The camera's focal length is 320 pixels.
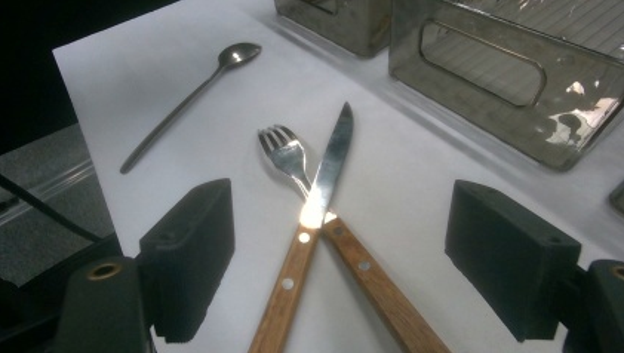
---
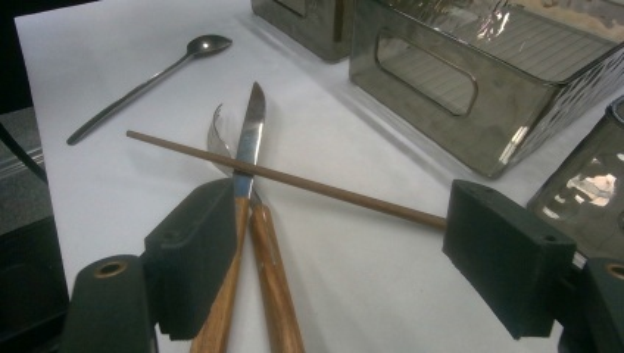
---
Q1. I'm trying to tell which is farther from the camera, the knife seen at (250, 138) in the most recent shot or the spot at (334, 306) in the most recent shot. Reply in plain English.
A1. Probably the knife seen at (250, 138) in the most recent shot.

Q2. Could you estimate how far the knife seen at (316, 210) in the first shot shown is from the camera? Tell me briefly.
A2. The depth is 7.7 in.

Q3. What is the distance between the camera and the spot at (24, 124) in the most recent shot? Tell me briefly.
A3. That's 46.5 in.

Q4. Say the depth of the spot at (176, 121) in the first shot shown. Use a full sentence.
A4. The spot at (176, 121) in the first shot shown sits about 10.9 in away.

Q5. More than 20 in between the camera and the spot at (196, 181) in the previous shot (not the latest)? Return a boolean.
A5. False

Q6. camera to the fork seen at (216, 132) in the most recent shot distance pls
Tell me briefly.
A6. Estimated at 9.4 in.

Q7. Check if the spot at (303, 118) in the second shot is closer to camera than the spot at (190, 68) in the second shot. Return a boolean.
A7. True

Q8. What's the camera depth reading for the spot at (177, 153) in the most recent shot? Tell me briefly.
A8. About 9.1 in from the camera.

